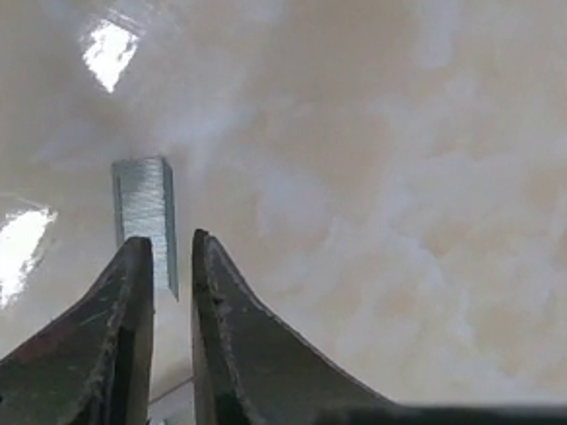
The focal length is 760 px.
What's the extra depth of the point at (235, 193) beyond the point at (119, 383)?
1) 0.05 m 2) 0.10 m
Answer: 2)
Depth-wise, which is further back, the point at (360, 301) or the point at (127, 185)?
1) the point at (360, 301) 2) the point at (127, 185)
Answer: 1)
Depth to the point at (90, 150), please.
1) 0.54 m 2) 0.97 m 3) 0.30 m 4) 0.17 m
Answer: 4)
Estimate depth: the point at (66, 59).
1) 0.10 m 2) 0.16 m 3) 0.06 m
Answer: 2)
